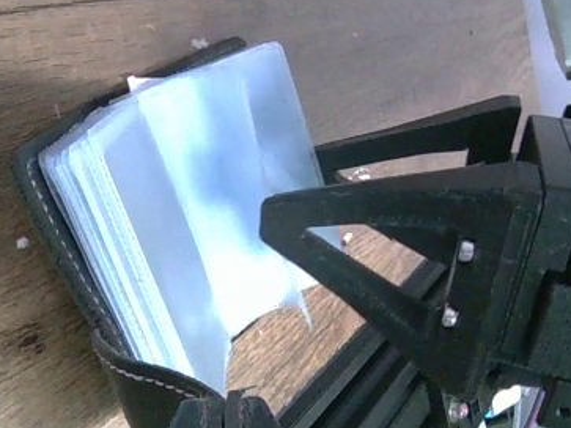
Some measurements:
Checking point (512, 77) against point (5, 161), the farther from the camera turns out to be point (512, 77).
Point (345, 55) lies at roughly 325 mm from the camera.
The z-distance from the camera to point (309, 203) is 186 mm.
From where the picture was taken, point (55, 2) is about 182 mm away.
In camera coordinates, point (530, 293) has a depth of 159 mm.
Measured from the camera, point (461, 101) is 460 mm away.
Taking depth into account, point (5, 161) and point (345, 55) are 204 mm apart.
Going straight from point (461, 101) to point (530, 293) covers 324 mm.
